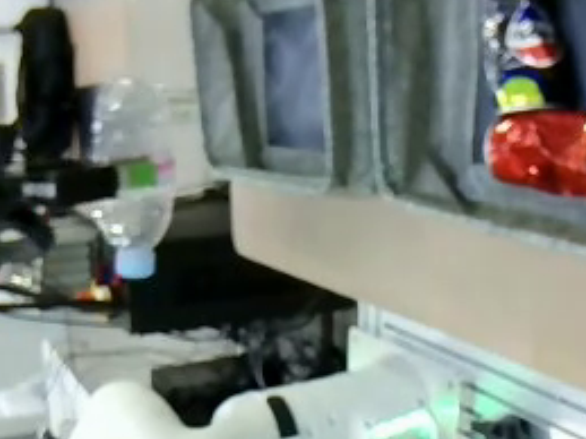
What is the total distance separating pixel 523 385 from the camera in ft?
2.759

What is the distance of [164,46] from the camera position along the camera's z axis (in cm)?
394.3

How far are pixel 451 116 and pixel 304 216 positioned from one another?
309 mm

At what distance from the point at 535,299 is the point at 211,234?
146.1 centimetres

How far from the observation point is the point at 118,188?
2.060 feet

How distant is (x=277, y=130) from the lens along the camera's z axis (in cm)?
96.2

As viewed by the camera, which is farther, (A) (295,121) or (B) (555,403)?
(A) (295,121)

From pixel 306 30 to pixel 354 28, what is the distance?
16.6 centimetres

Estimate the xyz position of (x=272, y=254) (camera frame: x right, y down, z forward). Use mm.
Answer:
(-25, 43, 1020)

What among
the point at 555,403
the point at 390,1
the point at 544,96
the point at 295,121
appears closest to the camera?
the point at 544,96

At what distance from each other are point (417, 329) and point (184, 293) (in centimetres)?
106.6

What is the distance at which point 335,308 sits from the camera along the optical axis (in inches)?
92.24

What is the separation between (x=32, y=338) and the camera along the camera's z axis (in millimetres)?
2812

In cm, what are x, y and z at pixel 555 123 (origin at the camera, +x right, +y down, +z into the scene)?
(17.0, -6.4, 52.3)

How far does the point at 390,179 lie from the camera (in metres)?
0.654

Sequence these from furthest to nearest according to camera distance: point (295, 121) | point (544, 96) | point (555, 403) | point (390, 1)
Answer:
point (295, 121)
point (555, 403)
point (390, 1)
point (544, 96)

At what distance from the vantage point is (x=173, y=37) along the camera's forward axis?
149.60 inches

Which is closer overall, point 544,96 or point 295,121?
point 544,96

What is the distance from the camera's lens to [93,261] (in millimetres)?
2165

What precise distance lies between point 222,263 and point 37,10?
99.2cm

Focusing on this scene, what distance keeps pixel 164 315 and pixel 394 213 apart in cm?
127.8

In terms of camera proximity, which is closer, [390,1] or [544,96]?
[544,96]

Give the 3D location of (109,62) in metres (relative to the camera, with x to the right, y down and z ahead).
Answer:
(-0.462, -0.404, 2.060)
